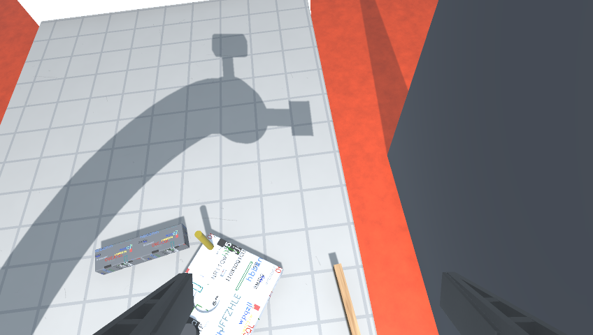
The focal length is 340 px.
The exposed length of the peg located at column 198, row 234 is 5 cm.
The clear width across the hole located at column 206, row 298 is 3 cm.
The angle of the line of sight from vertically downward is 30 degrees.
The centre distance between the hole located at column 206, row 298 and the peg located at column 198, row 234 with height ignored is 6 cm.
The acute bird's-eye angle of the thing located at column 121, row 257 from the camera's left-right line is 17 degrees.
